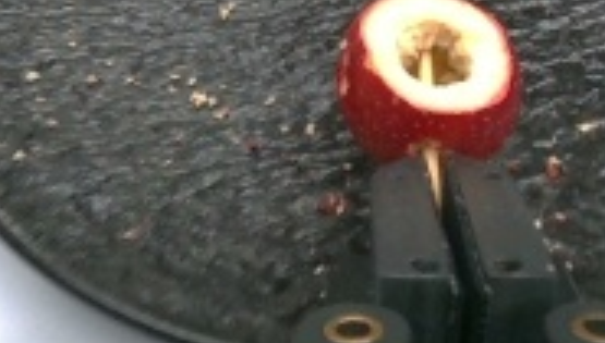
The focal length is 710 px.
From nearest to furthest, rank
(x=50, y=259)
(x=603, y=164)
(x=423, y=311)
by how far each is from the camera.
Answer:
(x=423, y=311)
(x=50, y=259)
(x=603, y=164)

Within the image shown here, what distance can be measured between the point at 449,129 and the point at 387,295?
0.04 m

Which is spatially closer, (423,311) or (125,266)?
(423,311)

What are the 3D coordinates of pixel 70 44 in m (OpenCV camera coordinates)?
(-0.054, -0.030, 0.173)

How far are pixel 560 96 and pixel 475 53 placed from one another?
7.6 cm

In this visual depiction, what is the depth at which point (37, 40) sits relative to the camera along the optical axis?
0.562ft

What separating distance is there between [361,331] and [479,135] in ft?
0.17

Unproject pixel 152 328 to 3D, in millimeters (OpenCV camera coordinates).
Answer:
(-26, 27, 126)

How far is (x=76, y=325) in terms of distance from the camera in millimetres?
150

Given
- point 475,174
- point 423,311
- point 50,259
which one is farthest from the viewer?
point 50,259

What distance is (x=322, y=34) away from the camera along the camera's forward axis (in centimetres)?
18.9

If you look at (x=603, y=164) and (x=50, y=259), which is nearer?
(x=50, y=259)

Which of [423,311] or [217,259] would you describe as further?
[217,259]

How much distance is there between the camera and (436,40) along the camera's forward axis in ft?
0.38

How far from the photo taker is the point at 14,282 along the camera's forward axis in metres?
0.15

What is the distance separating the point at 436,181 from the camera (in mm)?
109

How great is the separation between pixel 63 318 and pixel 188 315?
36 millimetres

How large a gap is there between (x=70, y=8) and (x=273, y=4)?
0.05 m

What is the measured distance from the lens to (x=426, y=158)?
0.11m

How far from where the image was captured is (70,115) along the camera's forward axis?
16.0 centimetres

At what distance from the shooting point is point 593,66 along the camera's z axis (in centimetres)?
18.3

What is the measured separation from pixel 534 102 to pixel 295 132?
0.203 feet

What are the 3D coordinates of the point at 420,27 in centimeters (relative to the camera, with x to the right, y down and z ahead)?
(2.0, -2.4, 11.7)
